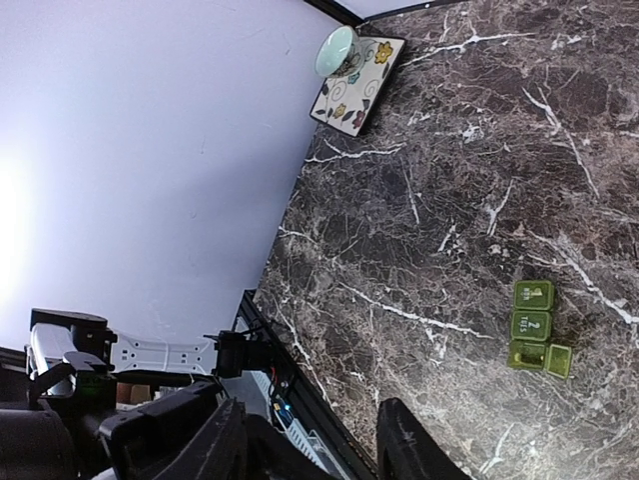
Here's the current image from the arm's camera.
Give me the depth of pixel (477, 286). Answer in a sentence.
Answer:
It's 0.358 m away.
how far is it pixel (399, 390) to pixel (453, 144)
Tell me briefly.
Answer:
Straight line: 0.335 m.
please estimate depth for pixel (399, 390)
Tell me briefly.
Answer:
0.411 m from the camera.
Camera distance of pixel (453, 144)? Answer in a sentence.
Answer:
Pixel (453, 144) sits about 0.422 m away.
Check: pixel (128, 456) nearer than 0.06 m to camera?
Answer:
nope
